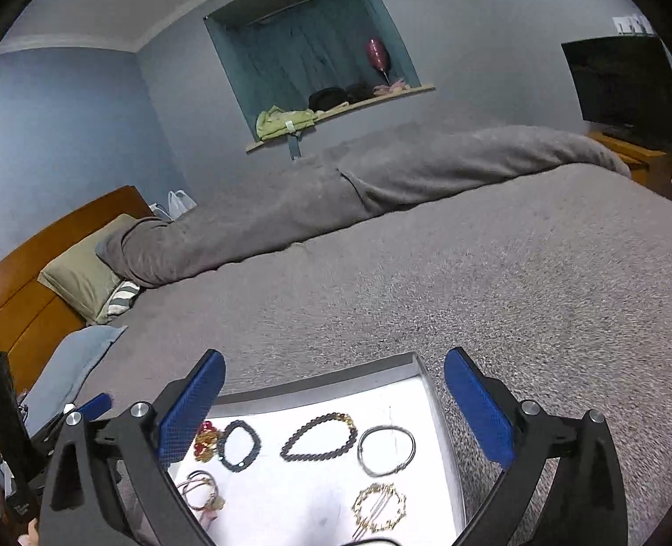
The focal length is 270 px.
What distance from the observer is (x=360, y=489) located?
15.8 centimetres

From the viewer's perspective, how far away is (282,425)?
24.2 centimetres

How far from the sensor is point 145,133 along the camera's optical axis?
1.639m

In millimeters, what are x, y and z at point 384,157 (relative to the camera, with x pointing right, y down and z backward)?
(128, -304, -663)

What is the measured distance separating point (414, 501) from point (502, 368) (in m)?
0.135

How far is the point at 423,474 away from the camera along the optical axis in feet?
0.495

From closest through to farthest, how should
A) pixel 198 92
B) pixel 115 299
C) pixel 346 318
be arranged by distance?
1. pixel 346 318
2. pixel 115 299
3. pixel 198 92

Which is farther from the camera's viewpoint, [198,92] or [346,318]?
[198,92]

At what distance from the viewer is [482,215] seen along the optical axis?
17.34 inches

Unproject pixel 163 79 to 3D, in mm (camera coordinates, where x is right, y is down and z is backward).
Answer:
(-1555, -1775, -1622)

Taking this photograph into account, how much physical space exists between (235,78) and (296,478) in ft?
8.348

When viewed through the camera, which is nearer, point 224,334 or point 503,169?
point 224,334

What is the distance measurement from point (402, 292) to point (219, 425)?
289 mm

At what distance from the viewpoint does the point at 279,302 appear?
1.522 ft

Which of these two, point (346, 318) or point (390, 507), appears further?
point (346, 318)

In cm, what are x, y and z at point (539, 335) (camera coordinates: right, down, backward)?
(19.5, 5.9, -20.3)

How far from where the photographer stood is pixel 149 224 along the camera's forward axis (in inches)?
42.51

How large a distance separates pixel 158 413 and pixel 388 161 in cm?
68.0

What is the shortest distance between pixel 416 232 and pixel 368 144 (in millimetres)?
723

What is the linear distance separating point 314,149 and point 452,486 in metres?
2.221

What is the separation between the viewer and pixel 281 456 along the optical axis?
20.9 centimetres

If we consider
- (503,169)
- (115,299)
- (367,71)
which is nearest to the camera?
(503,169)

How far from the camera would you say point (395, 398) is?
22.1 centimetres
